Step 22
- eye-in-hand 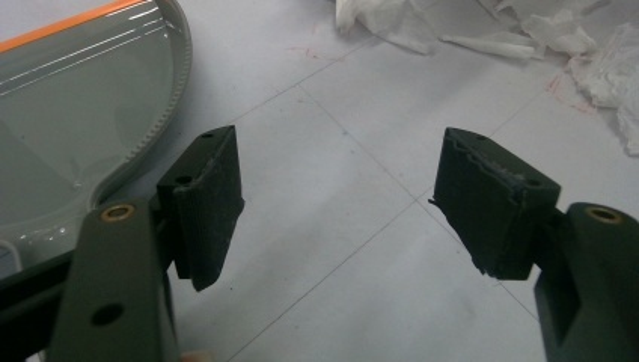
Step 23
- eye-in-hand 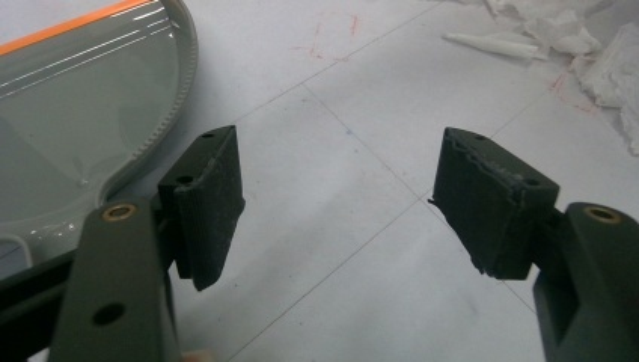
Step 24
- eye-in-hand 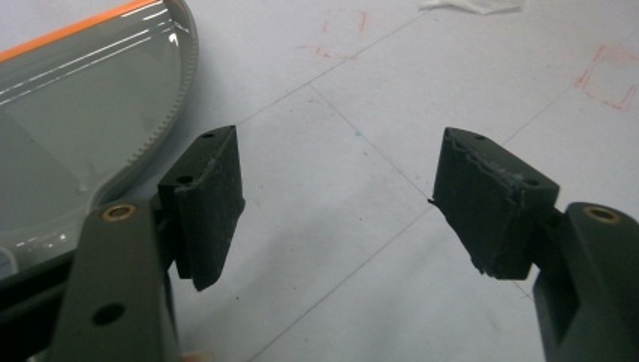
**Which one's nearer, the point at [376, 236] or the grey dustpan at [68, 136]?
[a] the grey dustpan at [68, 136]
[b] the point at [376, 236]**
b

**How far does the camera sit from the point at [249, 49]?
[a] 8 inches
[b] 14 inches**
a

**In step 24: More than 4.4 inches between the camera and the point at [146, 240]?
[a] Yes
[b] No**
b

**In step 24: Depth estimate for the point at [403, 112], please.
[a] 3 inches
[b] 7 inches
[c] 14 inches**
b

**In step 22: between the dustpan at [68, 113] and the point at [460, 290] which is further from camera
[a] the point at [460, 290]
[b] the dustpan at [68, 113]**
b

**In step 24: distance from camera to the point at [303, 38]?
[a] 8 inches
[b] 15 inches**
a

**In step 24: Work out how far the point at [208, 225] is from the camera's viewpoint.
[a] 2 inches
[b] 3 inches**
b

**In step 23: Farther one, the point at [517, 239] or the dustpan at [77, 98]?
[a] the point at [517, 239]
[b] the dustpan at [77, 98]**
b

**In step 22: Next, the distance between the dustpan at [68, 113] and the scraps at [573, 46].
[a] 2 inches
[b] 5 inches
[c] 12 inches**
c

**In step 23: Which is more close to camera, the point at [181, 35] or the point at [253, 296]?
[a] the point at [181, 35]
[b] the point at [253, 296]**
b

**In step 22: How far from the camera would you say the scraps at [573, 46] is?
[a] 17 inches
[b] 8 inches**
b

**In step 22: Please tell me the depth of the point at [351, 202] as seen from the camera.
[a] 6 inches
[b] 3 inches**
a

